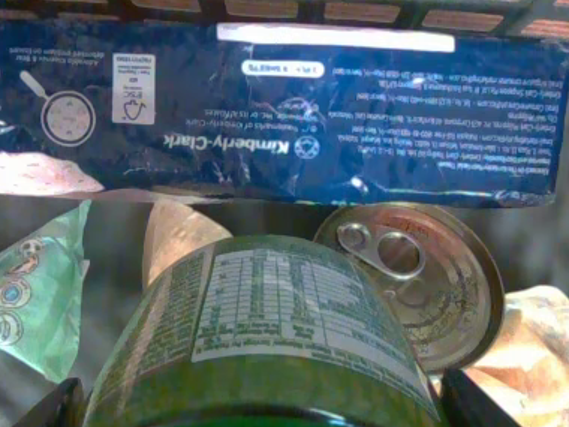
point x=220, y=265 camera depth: 3.7 in
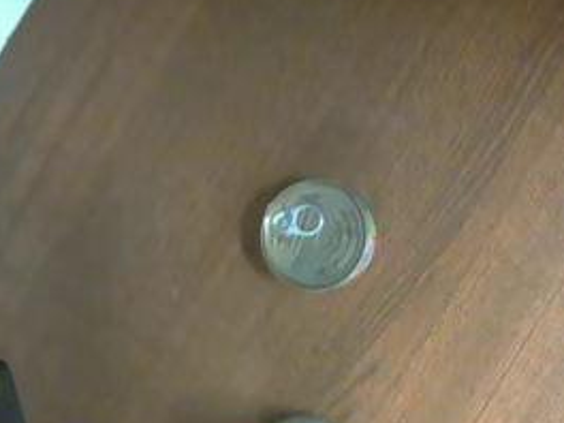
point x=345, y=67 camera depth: 20.3 in
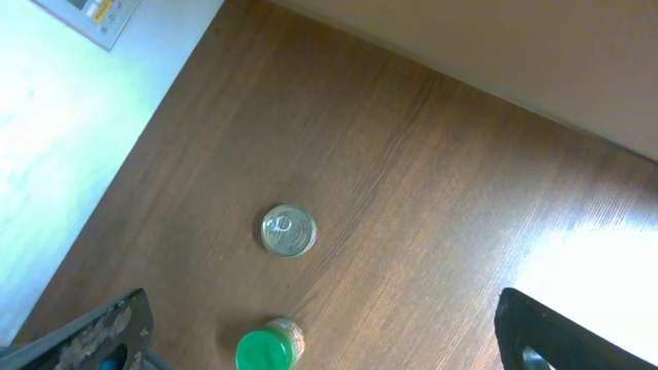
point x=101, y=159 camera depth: 21.9 in
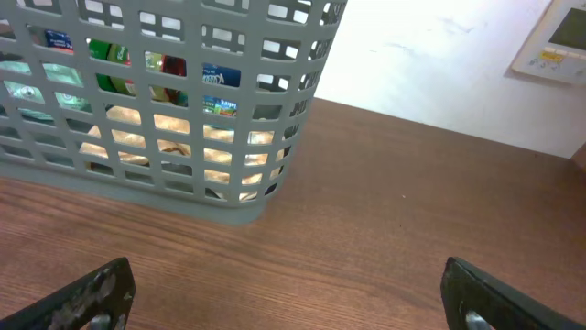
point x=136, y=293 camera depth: 3.5 in
